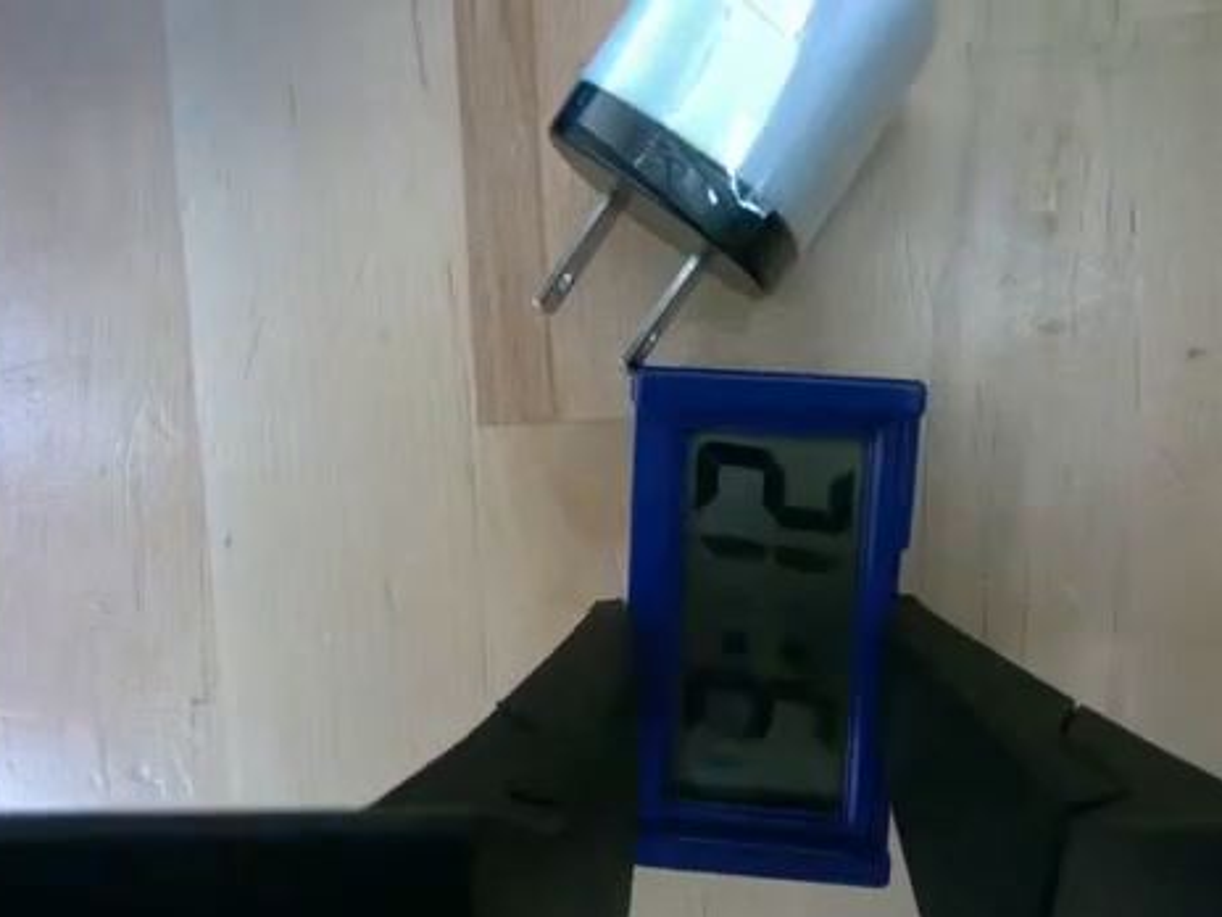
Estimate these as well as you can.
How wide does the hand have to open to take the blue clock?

It's about 28mm across.

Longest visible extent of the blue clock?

My estimate is 55mm.

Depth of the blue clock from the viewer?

Roughly 94mm from the viewpoint.

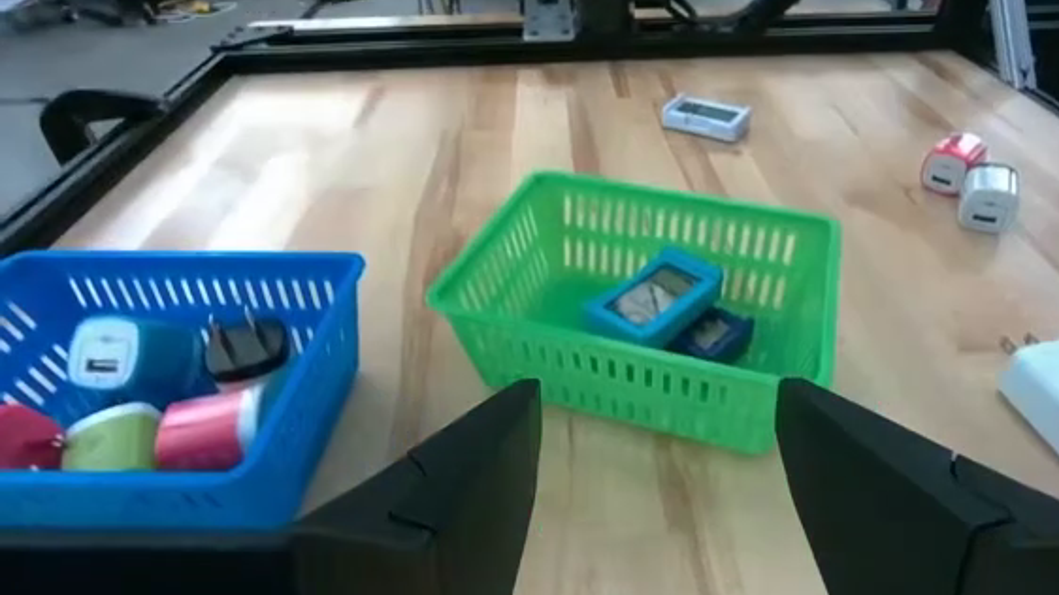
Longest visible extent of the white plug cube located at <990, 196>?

My estimate is 42mm.

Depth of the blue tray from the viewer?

Roughly 263mm from the viewpoint.

